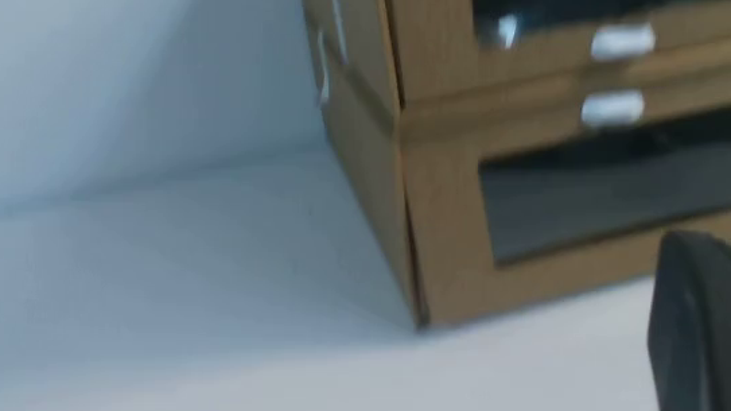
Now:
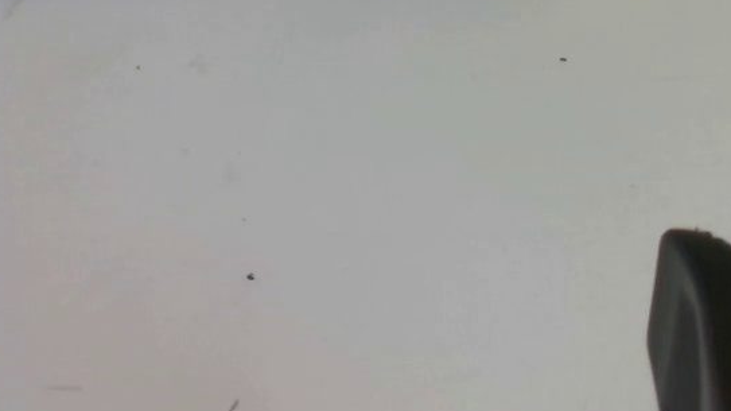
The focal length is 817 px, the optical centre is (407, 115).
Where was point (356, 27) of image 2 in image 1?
out of view
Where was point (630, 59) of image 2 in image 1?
out of view
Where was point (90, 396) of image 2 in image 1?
out of view
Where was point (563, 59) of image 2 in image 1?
out of view
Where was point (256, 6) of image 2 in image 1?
out of view
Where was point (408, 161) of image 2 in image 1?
out of view
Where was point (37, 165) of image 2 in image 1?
out of view
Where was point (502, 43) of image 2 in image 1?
out of view
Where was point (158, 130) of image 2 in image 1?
out of view
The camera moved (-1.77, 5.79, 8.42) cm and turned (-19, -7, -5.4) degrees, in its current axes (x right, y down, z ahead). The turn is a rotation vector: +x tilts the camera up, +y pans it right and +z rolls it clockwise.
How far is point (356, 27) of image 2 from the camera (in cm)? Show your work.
In image 1: out of view, so can't triangulate
Estimated depth ≈ 41.9 cm
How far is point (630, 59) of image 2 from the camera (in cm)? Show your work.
In image 1: out of view, so can't triangulate
Estimated depth ≈ 37.3 cm
